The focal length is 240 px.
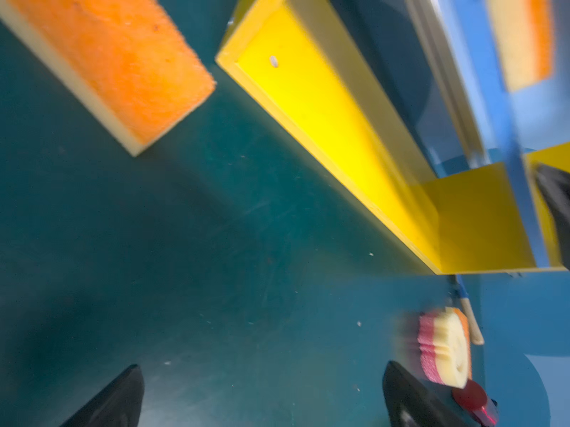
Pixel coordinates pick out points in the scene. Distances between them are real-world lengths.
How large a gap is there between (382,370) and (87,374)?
29.6 cm

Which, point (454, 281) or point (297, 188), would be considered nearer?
point (297, 188)

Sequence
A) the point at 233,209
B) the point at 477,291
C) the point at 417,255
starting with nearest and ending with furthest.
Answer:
the point at 233,209, the point at 417,255, the point at 477,291

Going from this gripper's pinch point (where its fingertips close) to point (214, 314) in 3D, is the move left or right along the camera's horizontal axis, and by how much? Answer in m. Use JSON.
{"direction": "left", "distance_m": 0.036}

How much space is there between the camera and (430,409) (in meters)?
0.069

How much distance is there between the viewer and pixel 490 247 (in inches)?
17.23

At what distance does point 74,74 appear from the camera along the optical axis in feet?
0.352

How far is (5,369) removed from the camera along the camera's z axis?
0.080 m

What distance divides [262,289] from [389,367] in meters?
0.106

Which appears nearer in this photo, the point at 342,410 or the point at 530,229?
the point at 342,410

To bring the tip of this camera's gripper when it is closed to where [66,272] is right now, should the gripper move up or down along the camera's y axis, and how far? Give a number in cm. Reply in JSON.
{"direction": "up", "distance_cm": 3.4}

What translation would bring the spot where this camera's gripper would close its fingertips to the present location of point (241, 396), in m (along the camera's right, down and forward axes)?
(-0.020, 0.055, 0.061)

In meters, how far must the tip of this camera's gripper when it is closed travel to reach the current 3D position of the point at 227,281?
0.079

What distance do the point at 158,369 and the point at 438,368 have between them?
1.292 ft

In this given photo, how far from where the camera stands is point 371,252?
311 mm

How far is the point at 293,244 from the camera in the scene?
21.2 cm

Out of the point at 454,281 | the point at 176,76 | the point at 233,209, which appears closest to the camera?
the point at 176,76

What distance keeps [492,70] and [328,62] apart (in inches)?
6.29

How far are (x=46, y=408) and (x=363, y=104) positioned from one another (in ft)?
1.261

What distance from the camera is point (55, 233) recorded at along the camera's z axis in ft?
0.331

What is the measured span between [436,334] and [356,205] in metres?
0.228

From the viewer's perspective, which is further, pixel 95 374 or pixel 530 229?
pixel 530 229

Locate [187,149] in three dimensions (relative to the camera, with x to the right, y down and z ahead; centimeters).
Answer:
(-6.5, -3.9, 15.8)

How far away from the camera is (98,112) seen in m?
0.121

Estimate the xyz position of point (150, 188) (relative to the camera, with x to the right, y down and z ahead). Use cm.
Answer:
(-7.9, -1.3, 13.6)

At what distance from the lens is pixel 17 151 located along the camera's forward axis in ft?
0.323

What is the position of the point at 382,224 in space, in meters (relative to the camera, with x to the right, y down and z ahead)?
(0.132, 0.017, 0.347)
